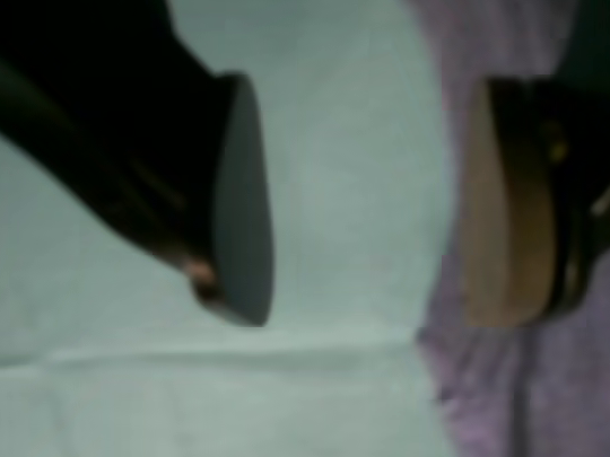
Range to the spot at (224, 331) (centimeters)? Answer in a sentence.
Along the camera's viewing axis, the spot at (224, 331) is 22.8 centimeters out.
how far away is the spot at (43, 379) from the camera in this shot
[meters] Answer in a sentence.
The spot at (43, 379) is at a depth of 0.279 meters.
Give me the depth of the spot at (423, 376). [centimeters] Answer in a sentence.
Looking through the camera, the spot at (423, 376) is about 19.5 centimeters away.
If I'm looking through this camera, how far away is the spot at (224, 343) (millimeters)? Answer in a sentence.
In camera coordinates, the spot at (224, 343) has a depth of 230 millimeters.
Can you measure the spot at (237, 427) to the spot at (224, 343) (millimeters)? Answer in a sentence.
Going straight from the spot at (237, 427) to the spot at (224, 343) covers 34 millimeters.
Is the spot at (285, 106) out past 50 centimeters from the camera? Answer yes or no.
No.
